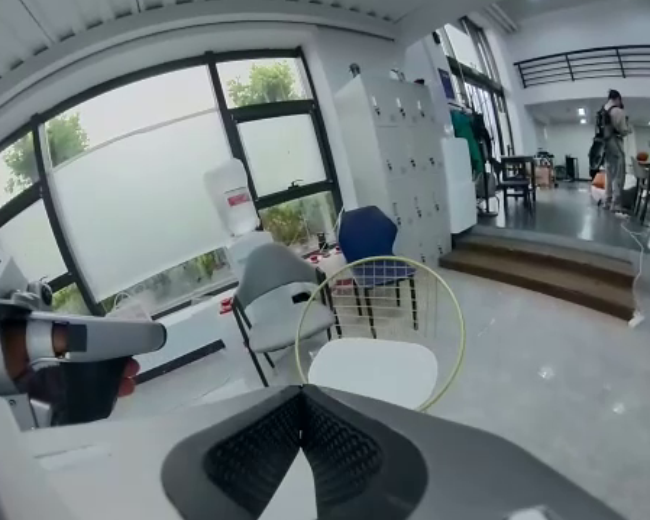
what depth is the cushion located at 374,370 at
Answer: 0.635 meters from the camera.
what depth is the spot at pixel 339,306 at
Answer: 1.898 meters from the camera.
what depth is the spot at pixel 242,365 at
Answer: 1.413 meters from the camera.
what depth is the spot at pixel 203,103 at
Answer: 1.539 meters from the camera.
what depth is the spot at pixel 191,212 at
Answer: 1.662 meters from the camera.
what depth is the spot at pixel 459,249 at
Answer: 2.241 meters from the camera.
